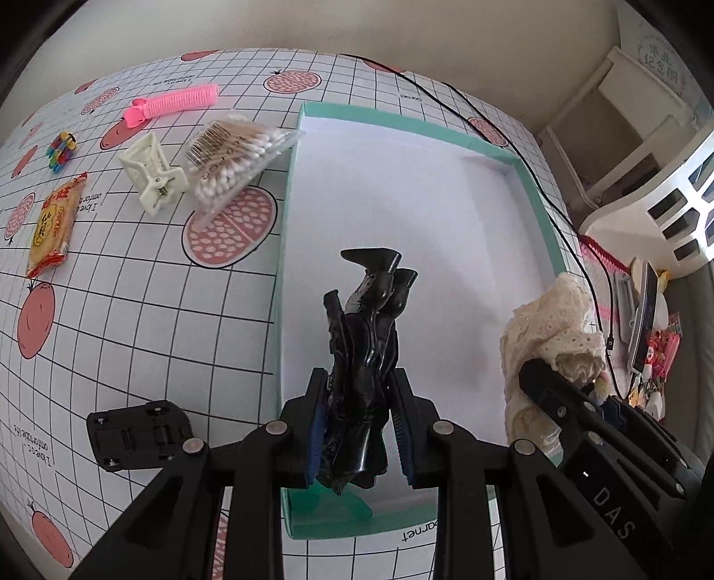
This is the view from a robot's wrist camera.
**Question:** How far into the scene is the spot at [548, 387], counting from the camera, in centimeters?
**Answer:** Relative to the camera, the spot at [548, 387] sits at a depth of 9.8 cm.

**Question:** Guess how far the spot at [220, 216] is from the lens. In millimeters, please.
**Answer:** Relative to the camera, the spot at [220, 216] sits at a depth of 166 mm.

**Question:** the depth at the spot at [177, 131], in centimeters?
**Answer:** Along the camera's viewing axis, the spot at [177, 131] is 18.1 cm out.

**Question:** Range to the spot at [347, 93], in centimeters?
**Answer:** The distance from the camera to the spot at [347, 93] is 24.0 cm.

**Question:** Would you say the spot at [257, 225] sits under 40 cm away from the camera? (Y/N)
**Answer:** Y

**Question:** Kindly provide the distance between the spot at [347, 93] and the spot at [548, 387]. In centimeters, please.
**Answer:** The Euclidean distance from the spot at [347, 93] to the spot at [548, 387] measures 32.6 cm.

